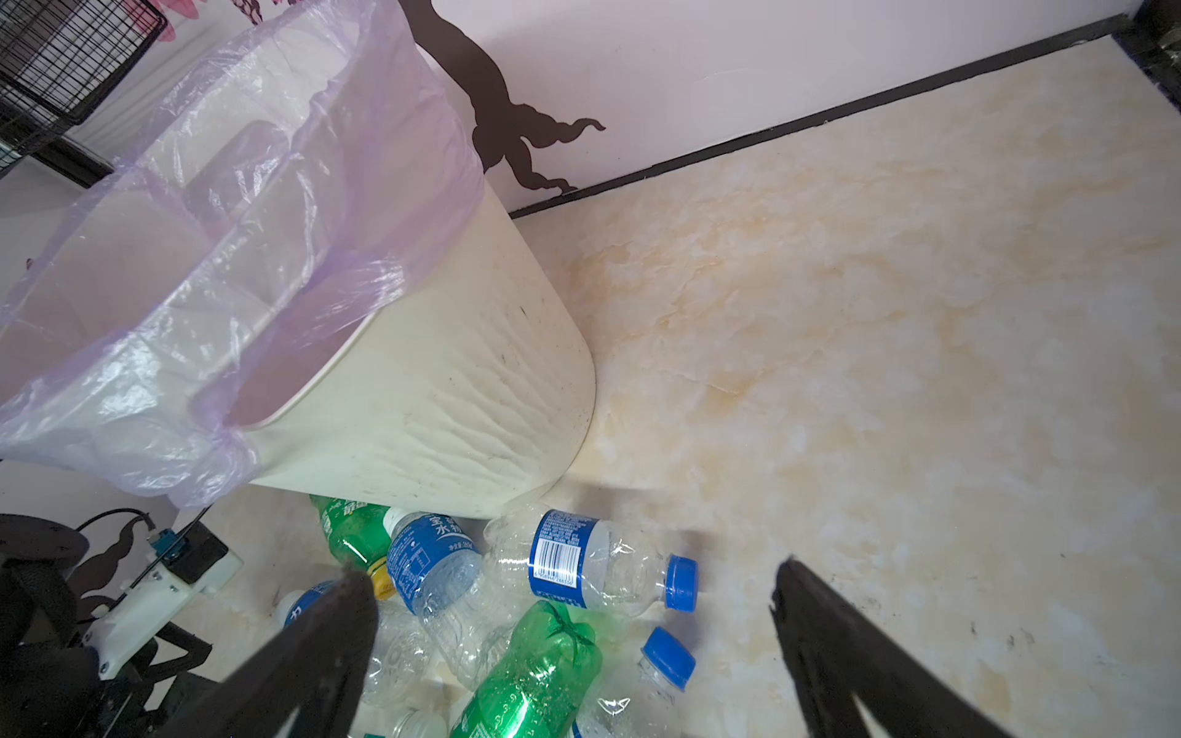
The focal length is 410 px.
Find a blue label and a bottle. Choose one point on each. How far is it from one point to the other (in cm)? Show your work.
Blue label: at (563, 531), depth ≈ 29.6 cm
Bottle: at (588, 562), depth ≈ 27.9 cm
Difference across the image ≈ 2.1 cm
Depth difference = 29.6 − 27.9 = 1.7 cm
Straight-line distance = √(difference across the image² + depth difference²) = √(2.1² + 1.7²) = 2.7 cm
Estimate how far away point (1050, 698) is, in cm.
20.9
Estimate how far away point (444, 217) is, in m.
0.195
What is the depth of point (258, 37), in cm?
27.2
